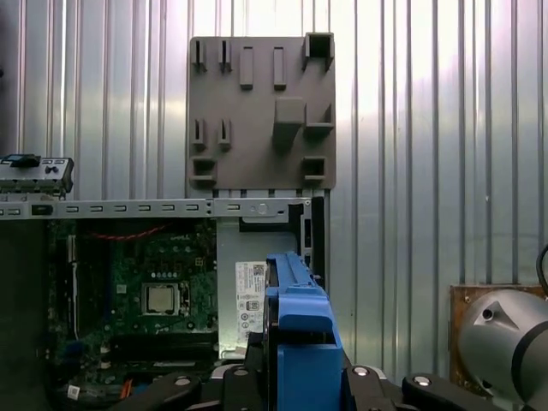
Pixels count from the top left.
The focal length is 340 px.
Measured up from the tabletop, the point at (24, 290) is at 2.7 inches.
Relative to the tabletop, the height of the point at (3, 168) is 5.1 inches.
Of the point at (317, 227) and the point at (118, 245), the point at (317, 227) is higher.
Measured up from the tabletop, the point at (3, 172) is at 5.2 inches.
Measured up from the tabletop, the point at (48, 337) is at 0.8 inches.
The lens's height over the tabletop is 19.0 inches.
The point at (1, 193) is 4.9 inches above the tabletop.
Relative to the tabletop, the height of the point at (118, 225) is 6.3 inches.
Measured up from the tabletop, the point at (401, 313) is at 0.0 inches.
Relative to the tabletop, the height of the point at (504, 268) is 0.0 inches.
